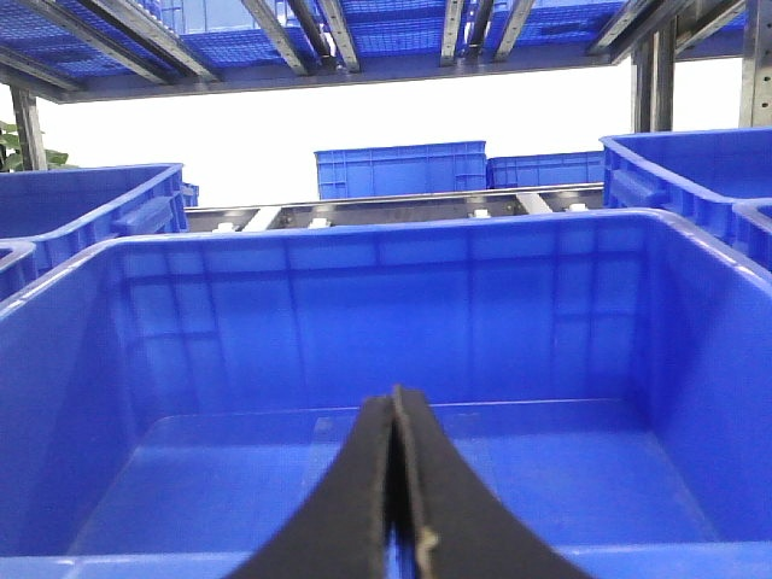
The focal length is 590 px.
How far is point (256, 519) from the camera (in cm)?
40.1
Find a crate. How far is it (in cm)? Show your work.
Pixel: (440, 168)
Opposite edges: (318, 175), (485, 165)
Span in the image = √((485 − 318)² + (175 − 165)²) = 167 px
Actual span ≈ 42.7 cm
Depth = focal length × actual span ÷ span in the image = 590 × 42.7 ÷ 167 = 150.9 cm
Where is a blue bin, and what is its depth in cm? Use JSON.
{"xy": [186, 374], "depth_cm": 49.4}
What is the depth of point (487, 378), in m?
0.48
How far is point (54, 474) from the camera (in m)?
0.37
